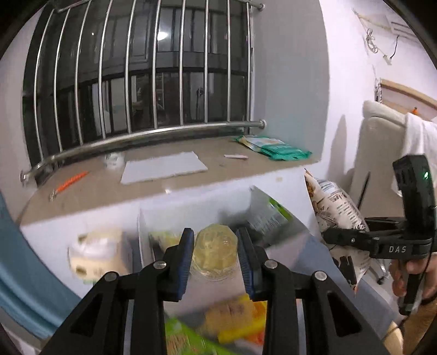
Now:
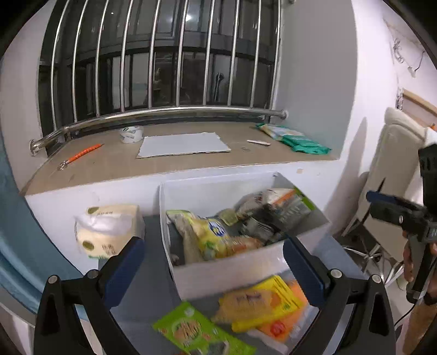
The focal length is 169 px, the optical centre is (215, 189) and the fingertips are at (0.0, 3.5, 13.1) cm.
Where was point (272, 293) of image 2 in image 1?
[255, 303]
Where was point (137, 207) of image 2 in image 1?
[122, 232]
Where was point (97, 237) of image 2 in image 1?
[88, 262]
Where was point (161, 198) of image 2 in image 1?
[140, 223]
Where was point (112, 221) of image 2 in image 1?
[99, 247]
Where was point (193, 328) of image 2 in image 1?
[182, 342]
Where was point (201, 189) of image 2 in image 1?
[180, 211]
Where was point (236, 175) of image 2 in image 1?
[213, 194]
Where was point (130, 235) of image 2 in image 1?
[116, 259]
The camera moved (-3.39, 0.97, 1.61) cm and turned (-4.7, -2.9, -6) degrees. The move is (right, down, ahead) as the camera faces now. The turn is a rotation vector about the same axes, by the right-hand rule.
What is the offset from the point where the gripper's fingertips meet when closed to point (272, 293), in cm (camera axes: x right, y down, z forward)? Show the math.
Match in image 1: (255, 303)
Lens distortion: too large to triangulate
Depth ≈ 23.6 cm
Right of the camera ≈ 9.8 cm
Down from the camera ≈ 17.9 cm
From the fingertips = (right, down, depth) - fingertips = (9.8, 17.9, 23.6) - (0.0, 3.5, 13.1) = (9.8, 14.4, 10.5) cm
If I closed now, would that point be between the fingertips? no
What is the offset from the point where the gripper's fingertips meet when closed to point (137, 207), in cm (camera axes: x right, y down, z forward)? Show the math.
Match in image 1: (122, 232)
Lens distortion: too large to triangulate
Depth ≈ 31.8 cm
Right of the camera ≈ -16.0 cm
Down from the camera ≈ 3.9 cm
From the fingertips = (right, down, depth) - fingertips = (-16.0, 3.9, 31.8) - (0.0, 3.5, 13.1) = (-16.0, 0.4, 18.7) cm
If I closed now, would that point be between the fingertips? no
